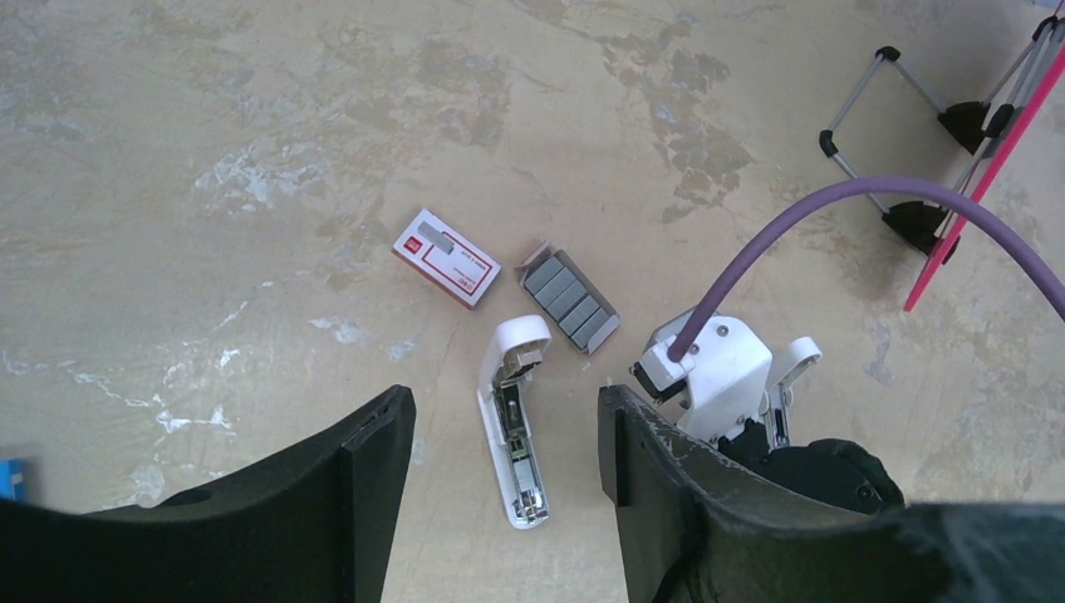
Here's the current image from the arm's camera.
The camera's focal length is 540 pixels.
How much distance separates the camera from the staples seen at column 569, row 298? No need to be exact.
Approximately 41 cm.
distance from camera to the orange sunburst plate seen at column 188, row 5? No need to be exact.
No orange sunburst plate in view.
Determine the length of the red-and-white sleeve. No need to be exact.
Approximately 7 cm.
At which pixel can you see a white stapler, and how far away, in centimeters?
column 513, row 440, 36 cm
